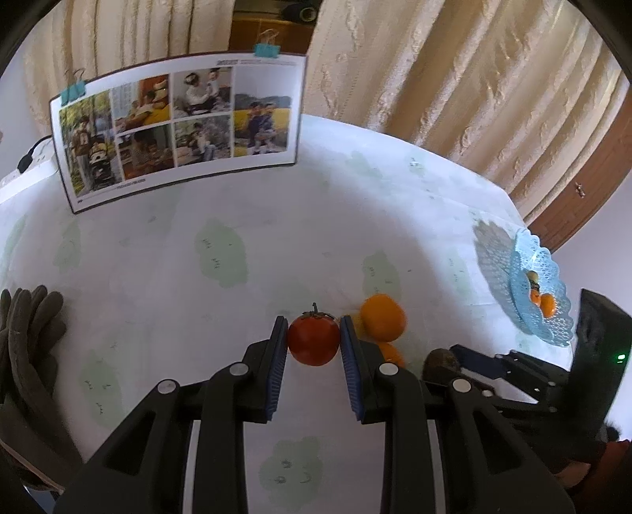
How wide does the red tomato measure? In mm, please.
28
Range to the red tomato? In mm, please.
114
